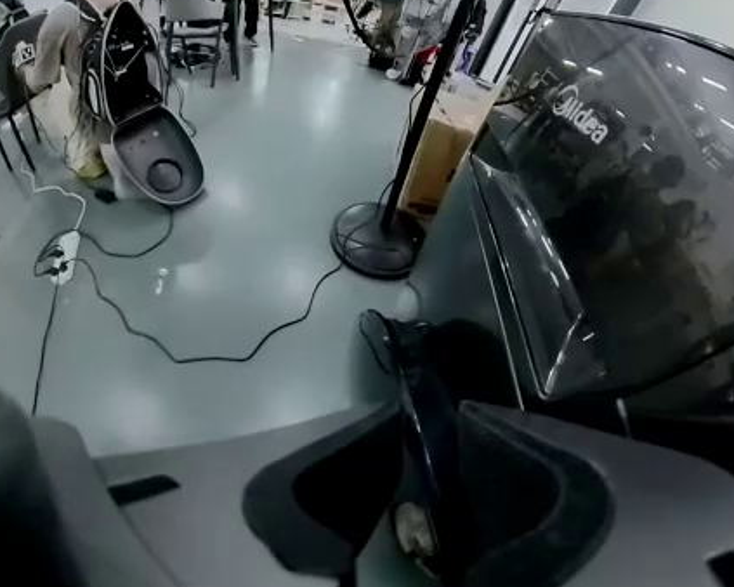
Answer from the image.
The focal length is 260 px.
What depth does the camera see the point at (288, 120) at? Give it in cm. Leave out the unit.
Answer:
153
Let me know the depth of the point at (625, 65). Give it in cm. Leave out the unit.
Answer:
5
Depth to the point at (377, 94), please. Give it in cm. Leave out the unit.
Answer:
209
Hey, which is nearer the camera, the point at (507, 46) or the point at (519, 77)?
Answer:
point at (519, 77)
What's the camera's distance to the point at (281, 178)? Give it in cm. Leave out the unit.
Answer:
122
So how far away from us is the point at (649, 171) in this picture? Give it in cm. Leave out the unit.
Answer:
4
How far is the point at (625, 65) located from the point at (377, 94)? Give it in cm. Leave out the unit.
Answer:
270
